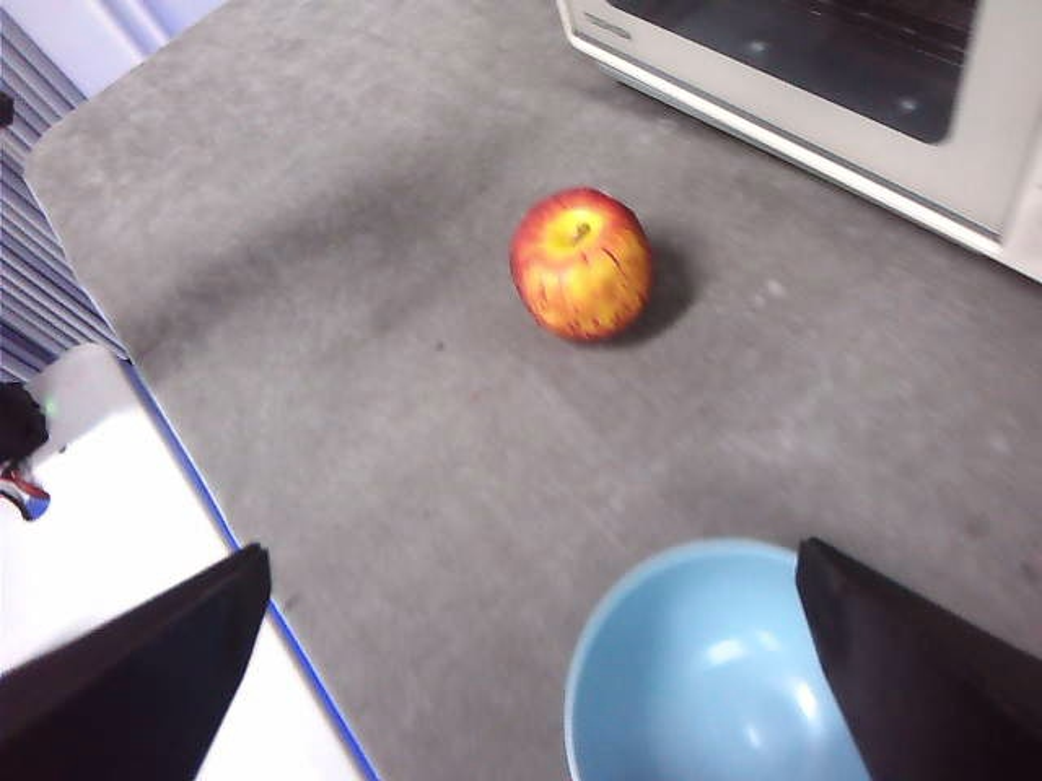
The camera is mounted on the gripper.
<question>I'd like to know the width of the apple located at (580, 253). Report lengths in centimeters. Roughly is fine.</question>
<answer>7 centimeters wide.</answer>
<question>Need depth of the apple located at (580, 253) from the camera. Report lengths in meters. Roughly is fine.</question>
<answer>It's about 0.36 meters away.</answer>
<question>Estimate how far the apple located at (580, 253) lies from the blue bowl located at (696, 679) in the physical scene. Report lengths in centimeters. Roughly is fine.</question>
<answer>Close to 20 centimeters.</answer>
